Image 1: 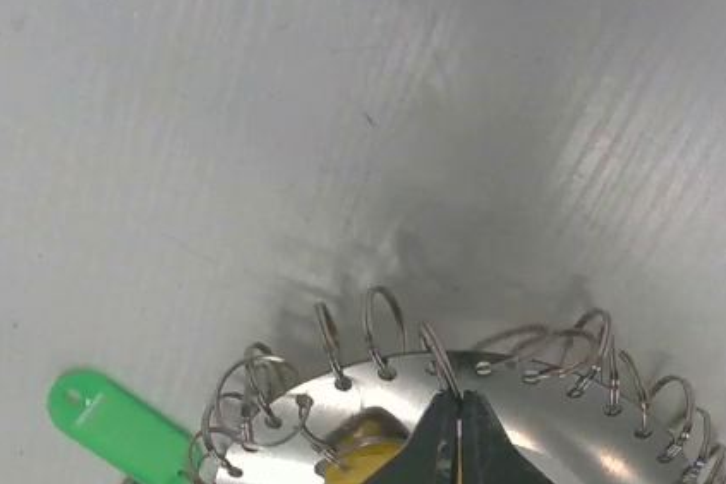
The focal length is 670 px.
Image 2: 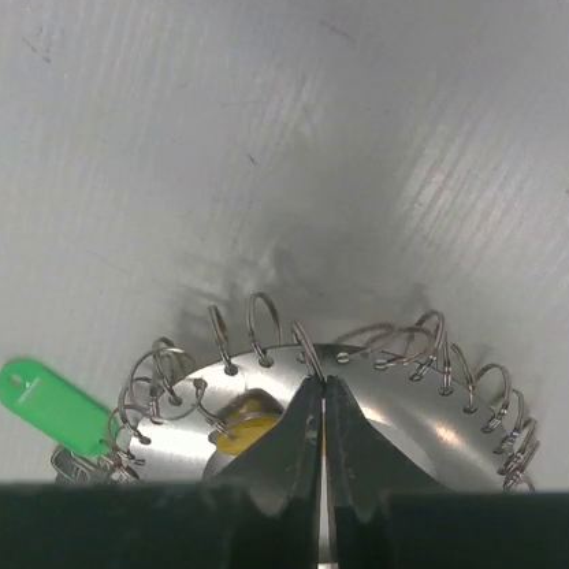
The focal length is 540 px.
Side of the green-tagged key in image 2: left.
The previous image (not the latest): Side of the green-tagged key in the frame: left.
